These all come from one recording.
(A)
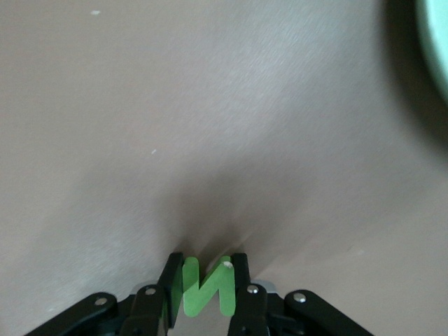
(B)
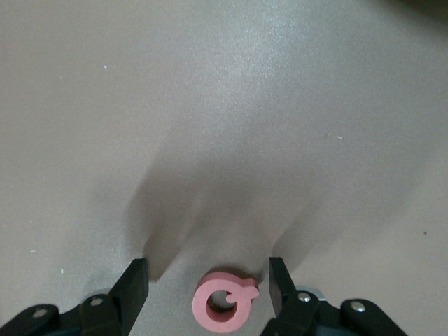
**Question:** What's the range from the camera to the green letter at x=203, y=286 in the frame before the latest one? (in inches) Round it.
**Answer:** 6 inches.

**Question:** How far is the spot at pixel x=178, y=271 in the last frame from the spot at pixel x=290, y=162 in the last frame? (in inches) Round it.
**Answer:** 4 inches.

